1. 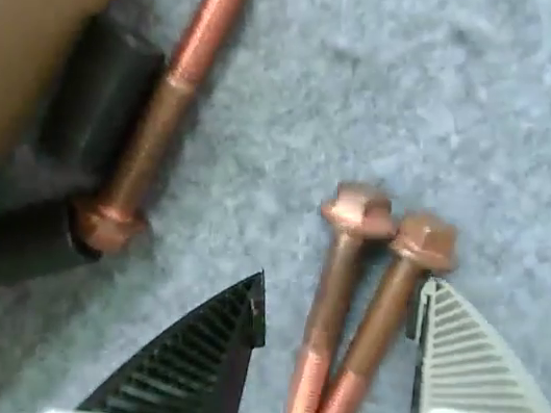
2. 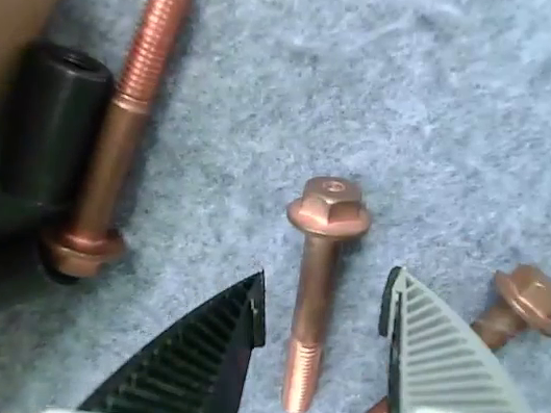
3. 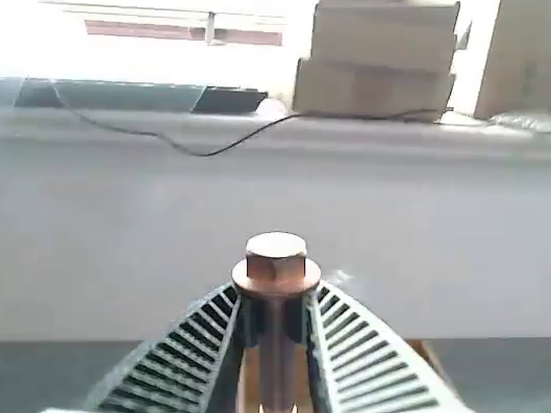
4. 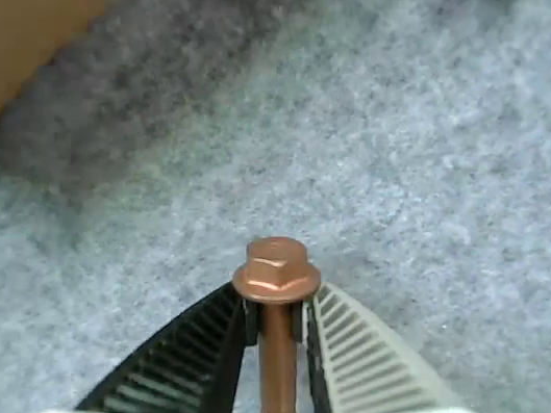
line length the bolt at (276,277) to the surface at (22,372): 0.092 m
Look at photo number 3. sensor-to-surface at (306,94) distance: 0.424 m
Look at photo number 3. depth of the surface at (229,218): 0.494 m
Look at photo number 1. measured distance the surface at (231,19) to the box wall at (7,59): 0.047 m
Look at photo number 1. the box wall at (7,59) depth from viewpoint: 0.091 m
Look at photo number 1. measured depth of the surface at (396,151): 0.118 m
